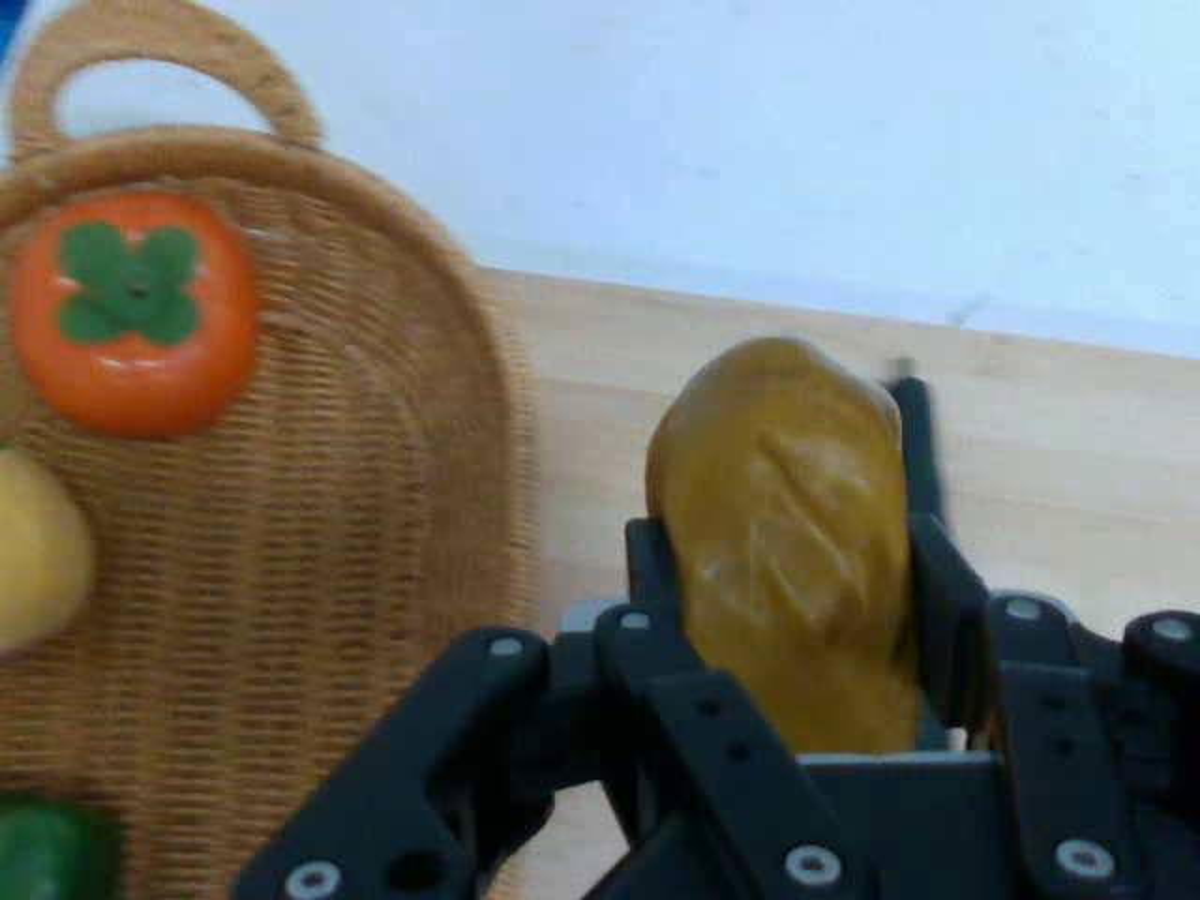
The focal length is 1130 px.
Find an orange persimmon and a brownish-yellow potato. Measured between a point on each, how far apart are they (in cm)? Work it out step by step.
Orange persimmon: at (132, 310), depth ~ 38.9 cm
Brownish-yellow potato: at (788, 544), depth ~ 17.5 cm
Offset in the image plane ~ 19.8 cm
Depth offset = 38.9 - 17.5 = 21.4 cm
Total distance = sqrt(offset in the image plane**2 + depth offset**2) = sqrt(19.8**2 + 21.4**2) = 29.2 cm
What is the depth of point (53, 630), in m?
0.396
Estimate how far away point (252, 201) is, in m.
0.424
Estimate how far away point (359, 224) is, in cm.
41.8
